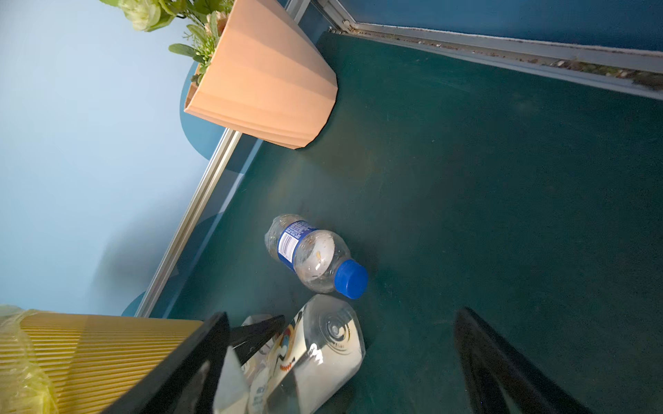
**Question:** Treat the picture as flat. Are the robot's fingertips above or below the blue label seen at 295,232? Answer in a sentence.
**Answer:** In the picture, the robot's fingertips are below the blue label seen at 295,232.

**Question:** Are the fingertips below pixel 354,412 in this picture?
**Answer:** Nope.

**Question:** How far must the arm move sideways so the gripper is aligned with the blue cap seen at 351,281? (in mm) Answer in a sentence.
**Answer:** Centering the tool tip on the blue cap seen at 351,281 calls for a sideways translation of 18 millimeters to the right.

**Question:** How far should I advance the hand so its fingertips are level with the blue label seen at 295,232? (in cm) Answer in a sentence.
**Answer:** Along the tool axis, the blue label seen at 295,232 sits beyond the tool tip by 16 centimeters.

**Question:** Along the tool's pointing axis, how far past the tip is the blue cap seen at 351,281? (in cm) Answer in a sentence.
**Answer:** Moving straight along its axis, the tool tip reaches the level of the blue cap seen at 351,281 after 9 centimeters.

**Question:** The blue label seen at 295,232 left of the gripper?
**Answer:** yep

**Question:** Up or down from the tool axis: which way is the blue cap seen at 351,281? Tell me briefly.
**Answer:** The gripper should go down.

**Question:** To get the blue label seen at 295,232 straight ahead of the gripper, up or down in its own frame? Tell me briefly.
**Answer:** It's down.

